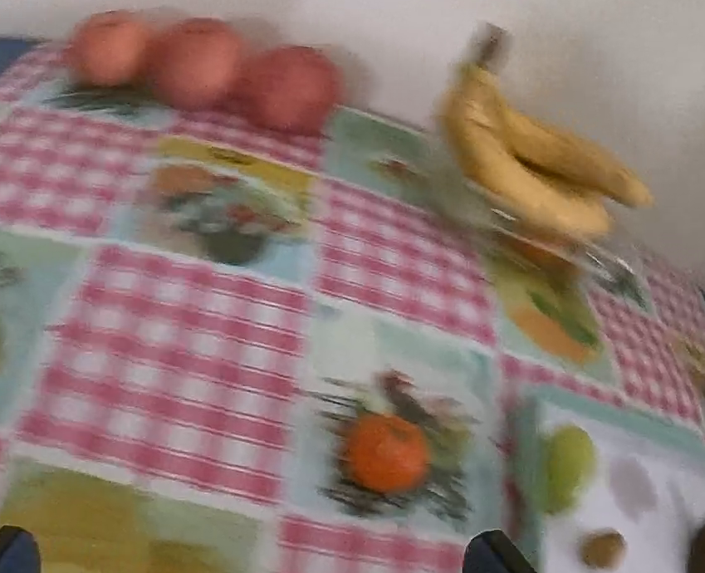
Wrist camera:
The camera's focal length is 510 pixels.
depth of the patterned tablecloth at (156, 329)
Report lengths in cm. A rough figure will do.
24 cm
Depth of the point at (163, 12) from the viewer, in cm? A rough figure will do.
41 cm
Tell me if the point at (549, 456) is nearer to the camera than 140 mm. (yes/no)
no
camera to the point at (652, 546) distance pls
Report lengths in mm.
271 mm
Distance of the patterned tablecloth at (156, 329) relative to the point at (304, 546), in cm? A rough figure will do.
13 cm
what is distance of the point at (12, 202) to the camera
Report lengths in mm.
256 mm
